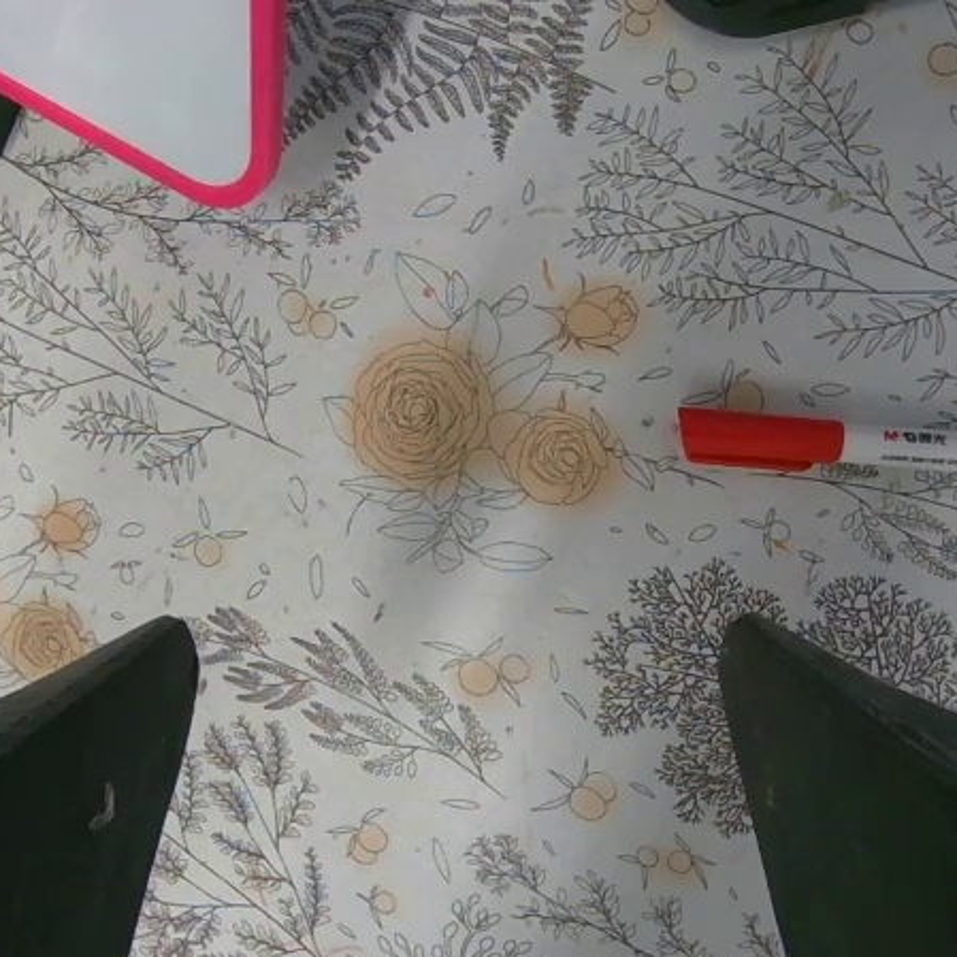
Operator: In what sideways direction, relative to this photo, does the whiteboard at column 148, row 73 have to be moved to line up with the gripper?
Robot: Right.
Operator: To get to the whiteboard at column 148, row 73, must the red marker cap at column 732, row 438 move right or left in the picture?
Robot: Left.
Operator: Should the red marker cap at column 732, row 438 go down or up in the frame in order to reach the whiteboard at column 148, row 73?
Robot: Up.
